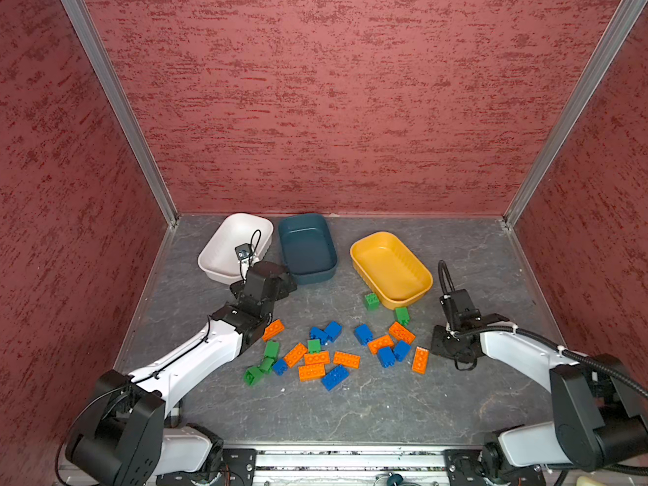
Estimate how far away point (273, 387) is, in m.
0.87
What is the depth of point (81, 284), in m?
0.82
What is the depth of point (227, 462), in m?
0.76
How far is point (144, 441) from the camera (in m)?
0.42
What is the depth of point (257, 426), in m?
0.82
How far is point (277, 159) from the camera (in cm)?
108.4
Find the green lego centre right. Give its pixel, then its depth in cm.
(402, 313), 96.9 cm
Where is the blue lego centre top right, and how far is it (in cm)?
(333, 330), 94.5 cm
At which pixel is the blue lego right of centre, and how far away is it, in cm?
(363, 332), 97.1 cm
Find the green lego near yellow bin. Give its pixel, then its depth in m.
(372, 302), 0.985 m
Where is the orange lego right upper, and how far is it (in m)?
(396, 329), 0.955 m
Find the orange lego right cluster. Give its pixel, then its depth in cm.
(385, 341), 94.3 cm
